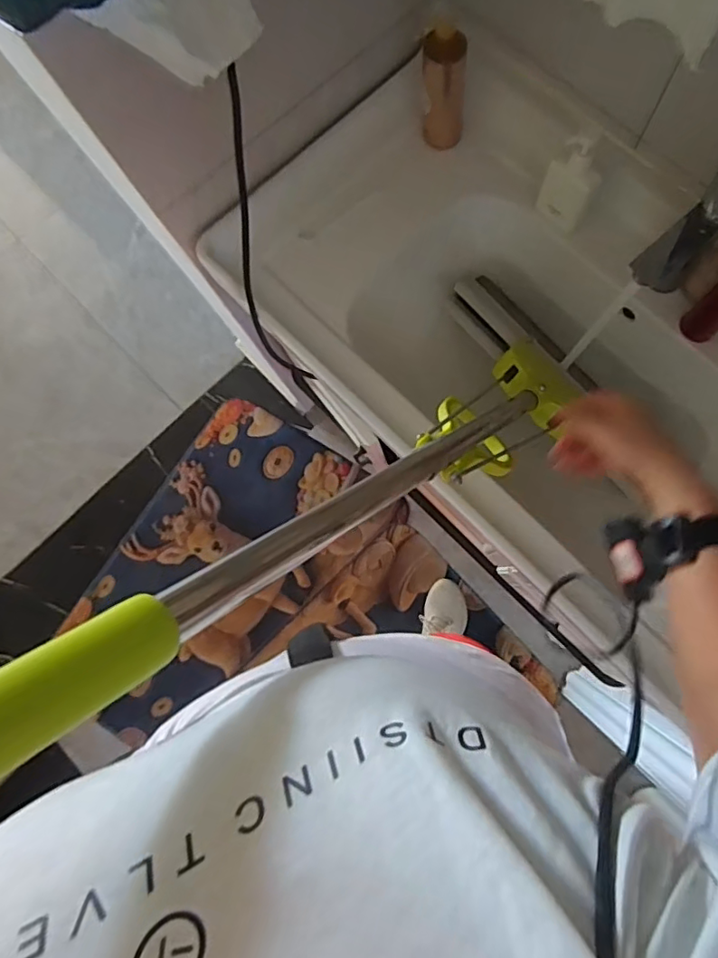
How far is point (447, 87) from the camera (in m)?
0.697
